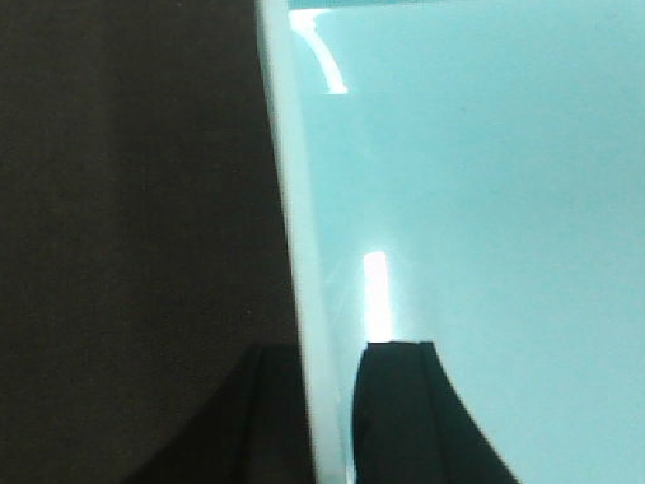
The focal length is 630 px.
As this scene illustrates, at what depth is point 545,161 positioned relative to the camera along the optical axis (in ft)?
0.69

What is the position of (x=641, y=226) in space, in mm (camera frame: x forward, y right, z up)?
(211, 107, 5)

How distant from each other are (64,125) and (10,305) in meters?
0.10

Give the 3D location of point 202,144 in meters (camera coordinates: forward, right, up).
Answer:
(0.361, -0.069, 0.056)

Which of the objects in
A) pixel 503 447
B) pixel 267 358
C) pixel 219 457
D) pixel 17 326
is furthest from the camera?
pixel 17 326

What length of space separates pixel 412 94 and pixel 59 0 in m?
0.27

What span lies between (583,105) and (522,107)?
0.02 m

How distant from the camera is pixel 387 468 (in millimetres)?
77

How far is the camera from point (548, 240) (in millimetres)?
208

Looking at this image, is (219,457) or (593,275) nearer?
(219,457)

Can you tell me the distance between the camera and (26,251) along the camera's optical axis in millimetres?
336

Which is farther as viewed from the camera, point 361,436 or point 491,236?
point 491,236

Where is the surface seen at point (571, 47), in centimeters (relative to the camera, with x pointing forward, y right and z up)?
(21.5, 8.7, 6.8)

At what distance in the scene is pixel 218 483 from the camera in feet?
0.24

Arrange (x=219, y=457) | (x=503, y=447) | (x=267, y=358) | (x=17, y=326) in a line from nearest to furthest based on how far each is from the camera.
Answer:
(x=219, y=457) → (x=267, y=358) → (x=503, y=447) → (x=17, y=326)

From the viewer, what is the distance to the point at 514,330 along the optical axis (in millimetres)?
203

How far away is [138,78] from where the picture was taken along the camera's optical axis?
0.37 m

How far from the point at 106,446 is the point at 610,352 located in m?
0.24

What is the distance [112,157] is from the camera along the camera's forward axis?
35.5 centimetres

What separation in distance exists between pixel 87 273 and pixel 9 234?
0.152 feet

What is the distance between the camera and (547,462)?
20.0cm
